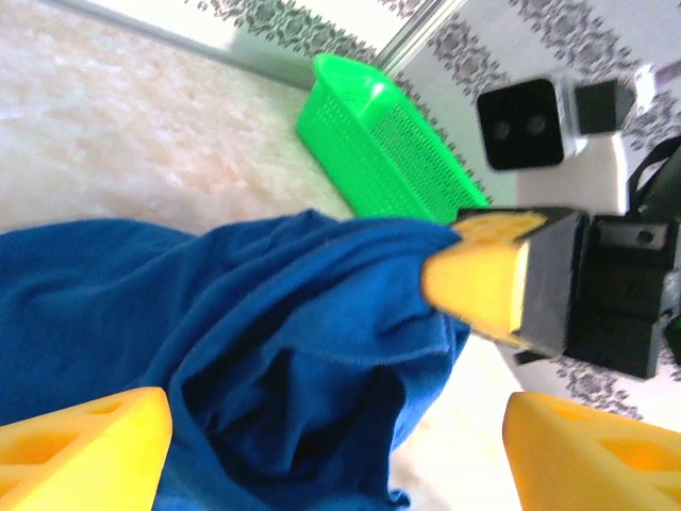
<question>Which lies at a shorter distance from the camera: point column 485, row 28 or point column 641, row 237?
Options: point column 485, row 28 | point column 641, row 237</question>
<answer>point column 641, row 237</answer>
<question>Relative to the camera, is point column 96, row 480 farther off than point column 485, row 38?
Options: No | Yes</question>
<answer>No</answer>
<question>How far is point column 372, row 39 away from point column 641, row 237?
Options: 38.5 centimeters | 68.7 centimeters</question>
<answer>68.7 centimeters</answer>
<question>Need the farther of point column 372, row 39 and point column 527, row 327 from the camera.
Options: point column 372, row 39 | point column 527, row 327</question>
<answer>point column 372, row 39</answer>
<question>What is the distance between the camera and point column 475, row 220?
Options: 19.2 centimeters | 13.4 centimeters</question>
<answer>19.2 centimeters</answer>
